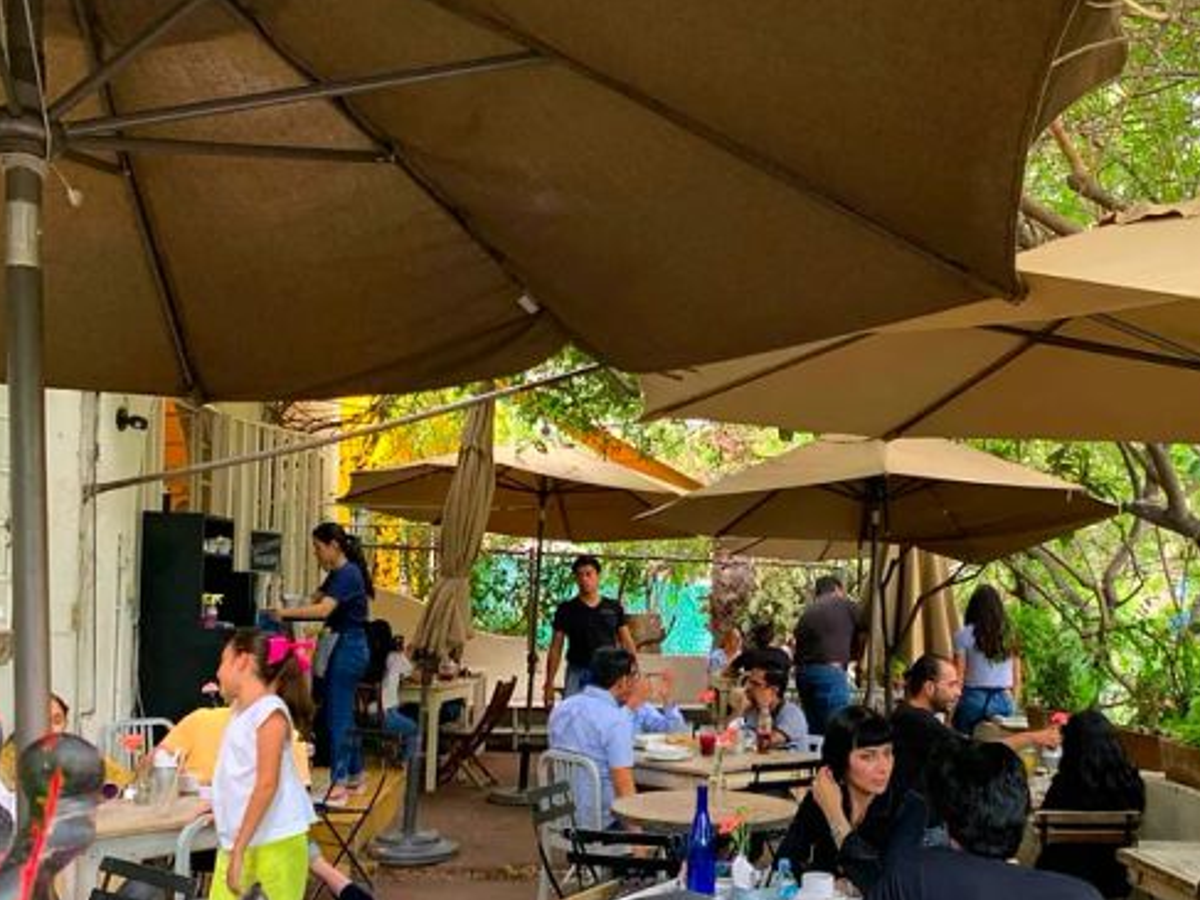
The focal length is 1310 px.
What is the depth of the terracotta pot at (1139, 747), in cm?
665.2
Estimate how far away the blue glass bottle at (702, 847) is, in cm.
399.6
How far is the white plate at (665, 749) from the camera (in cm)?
731.6
